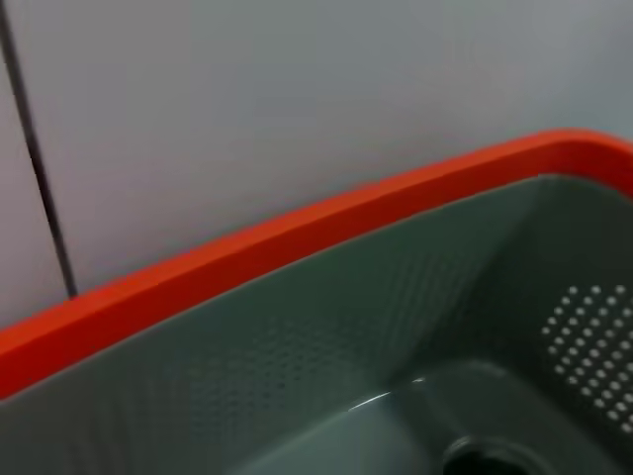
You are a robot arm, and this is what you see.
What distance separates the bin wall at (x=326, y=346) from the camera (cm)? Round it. 32 centimeters.
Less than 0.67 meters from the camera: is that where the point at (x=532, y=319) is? Yes.
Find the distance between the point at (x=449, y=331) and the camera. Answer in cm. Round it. 39 centimeters.
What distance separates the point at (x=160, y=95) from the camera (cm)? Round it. 21 centimeters.
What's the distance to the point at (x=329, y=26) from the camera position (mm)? 231 millimeters.
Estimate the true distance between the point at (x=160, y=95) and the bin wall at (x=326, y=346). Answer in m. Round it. 0.16 meters.
